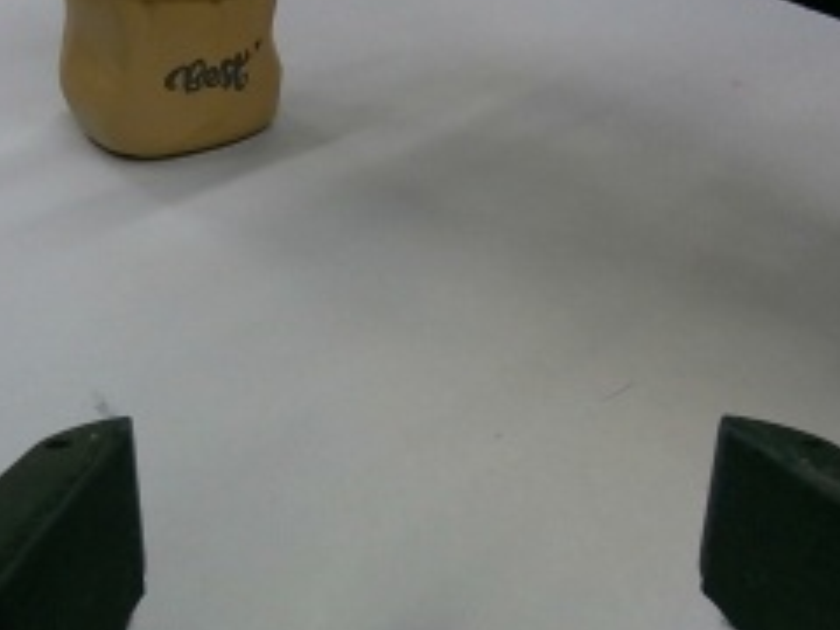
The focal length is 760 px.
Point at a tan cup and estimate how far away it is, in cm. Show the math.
Location: (169, 64)
Endpoints: (61, 71), (278, 71)
Size in pixels = 278 − 61 = 217 px
Physical size ≈ 8.0 cm
Distance from the camera = focal length × physical size / size in pixels = 760 × 8.0 / 217 = 28.0 cm
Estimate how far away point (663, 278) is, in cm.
27.4
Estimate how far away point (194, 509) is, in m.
0.187
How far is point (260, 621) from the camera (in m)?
0.169
